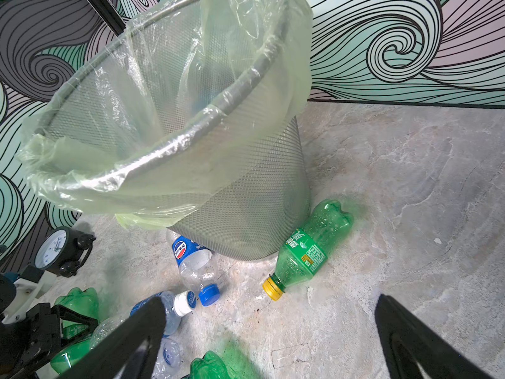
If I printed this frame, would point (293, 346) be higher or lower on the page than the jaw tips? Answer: lower
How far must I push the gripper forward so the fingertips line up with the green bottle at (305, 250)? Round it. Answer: 16 centimeters
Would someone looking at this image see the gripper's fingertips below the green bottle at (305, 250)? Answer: yes
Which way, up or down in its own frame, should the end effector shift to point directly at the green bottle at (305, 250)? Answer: down
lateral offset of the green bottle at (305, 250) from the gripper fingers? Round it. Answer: 5 centimeters right
